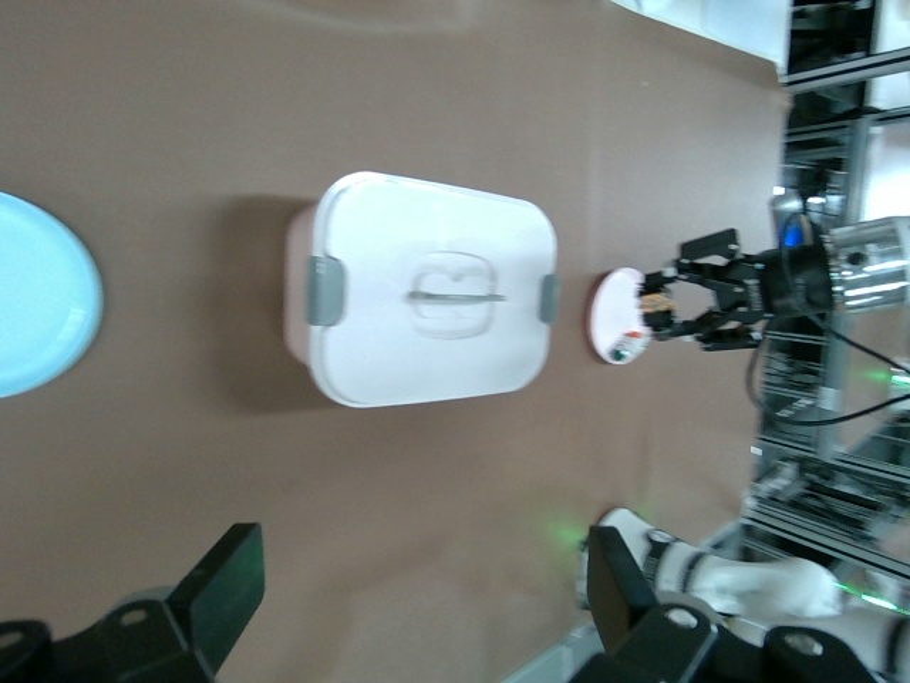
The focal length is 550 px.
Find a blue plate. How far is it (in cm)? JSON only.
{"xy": [51, 299], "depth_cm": 51.2}
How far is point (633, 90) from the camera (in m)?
1.005
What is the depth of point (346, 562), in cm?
76.3
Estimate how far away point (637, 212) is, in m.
1.065
